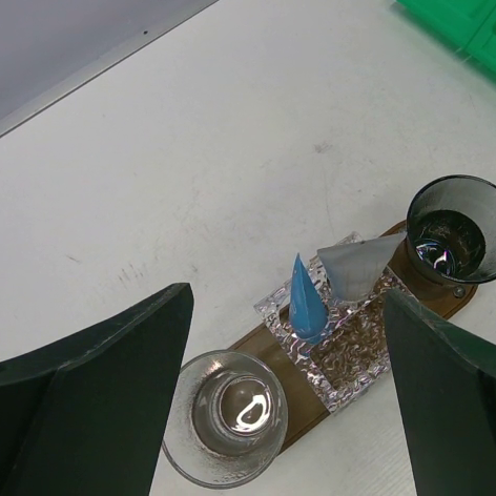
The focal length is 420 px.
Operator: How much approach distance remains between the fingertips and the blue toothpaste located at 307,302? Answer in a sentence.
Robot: Ignoring sideways offset, the blue toothpaste located at 307,302 is ahead of the fingertips along the gripper's pointing direction by 5.2 centimetres.
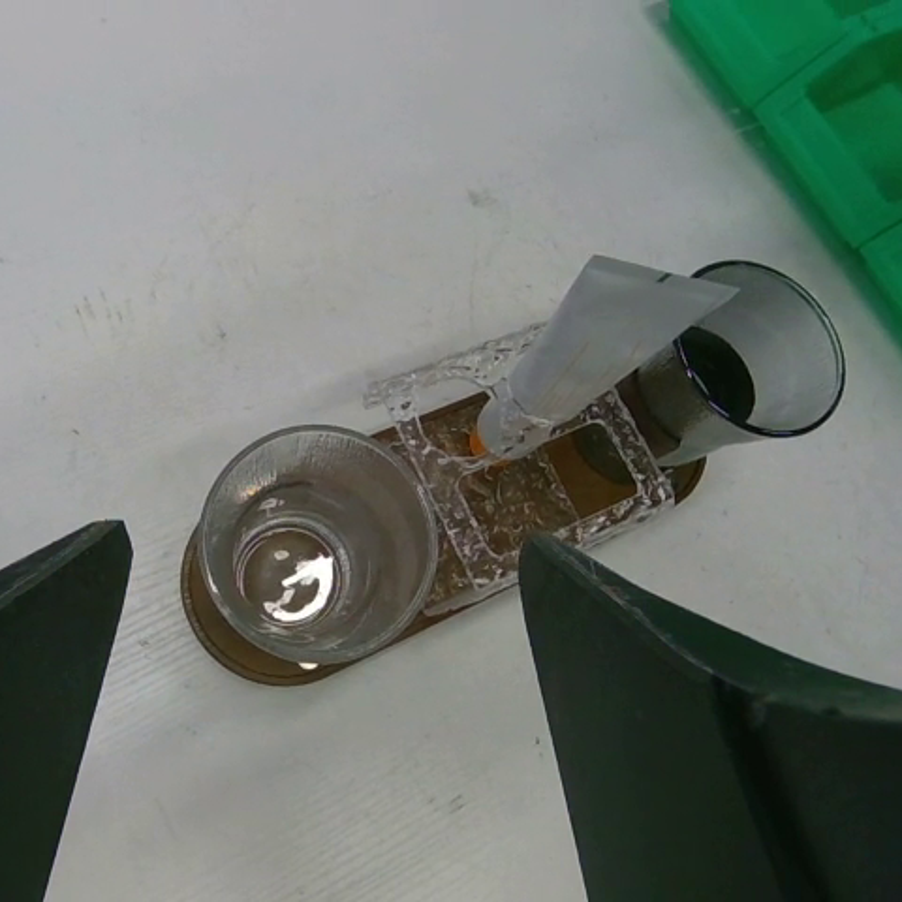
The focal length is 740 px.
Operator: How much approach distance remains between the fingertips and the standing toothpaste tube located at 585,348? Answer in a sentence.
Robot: Ignoring sideways offset, the standing toothpaste tube located at 585,348 is ahead of the fingertips along the gripper's pointing direction by 12.3 centimetres.
